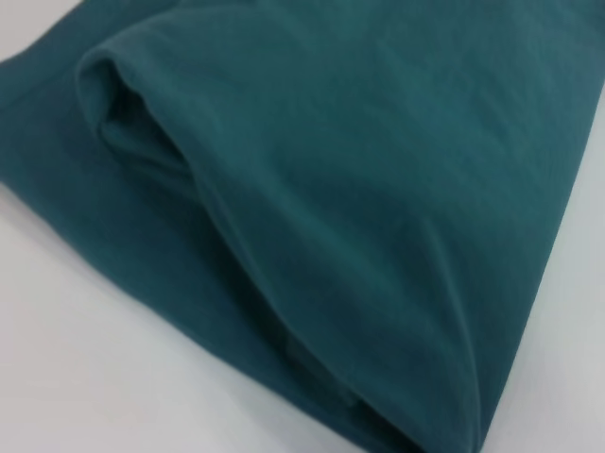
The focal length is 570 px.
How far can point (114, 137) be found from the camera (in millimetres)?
242
